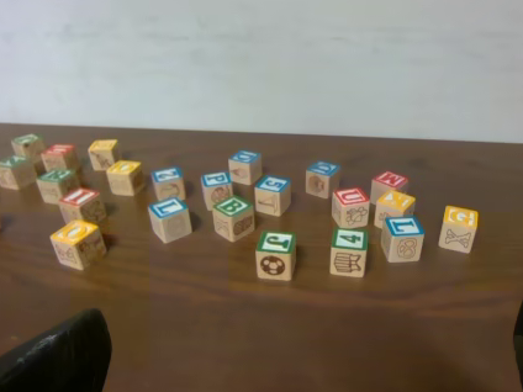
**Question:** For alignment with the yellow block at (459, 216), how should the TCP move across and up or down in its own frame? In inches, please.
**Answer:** Right 6 inches and down 4 inches

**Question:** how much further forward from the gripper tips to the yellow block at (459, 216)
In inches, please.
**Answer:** About 11 inches

